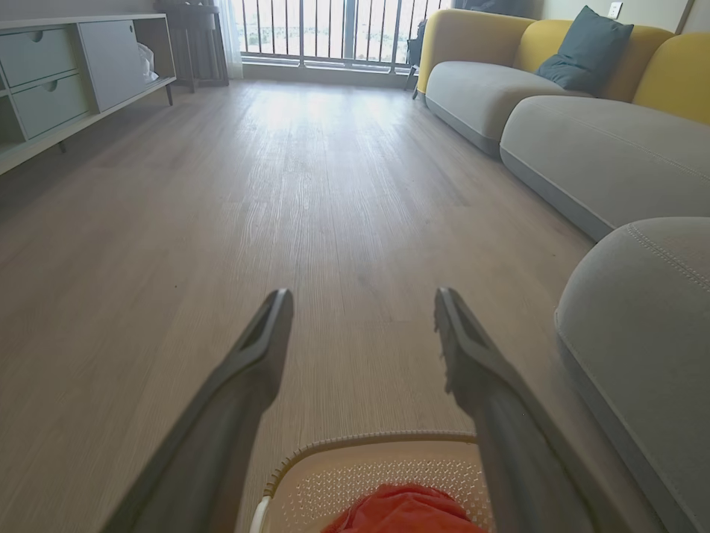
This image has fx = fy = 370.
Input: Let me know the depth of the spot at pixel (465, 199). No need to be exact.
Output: ~1.34m
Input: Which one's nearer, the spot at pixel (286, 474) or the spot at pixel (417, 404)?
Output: the spot at pixel (286, 474)
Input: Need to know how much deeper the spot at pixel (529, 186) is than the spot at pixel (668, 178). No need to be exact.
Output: ~0.58m
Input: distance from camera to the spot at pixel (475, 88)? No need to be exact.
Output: ~1.79m
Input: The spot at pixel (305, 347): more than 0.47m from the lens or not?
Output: yes
